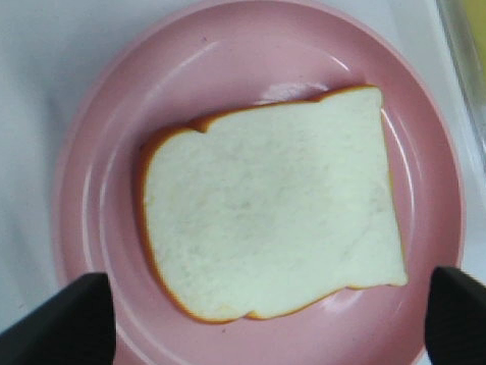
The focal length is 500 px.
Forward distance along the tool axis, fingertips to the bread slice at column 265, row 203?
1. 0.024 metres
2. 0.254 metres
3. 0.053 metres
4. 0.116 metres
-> 4. 0.116 metres
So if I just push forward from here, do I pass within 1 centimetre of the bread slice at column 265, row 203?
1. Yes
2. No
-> 2. No
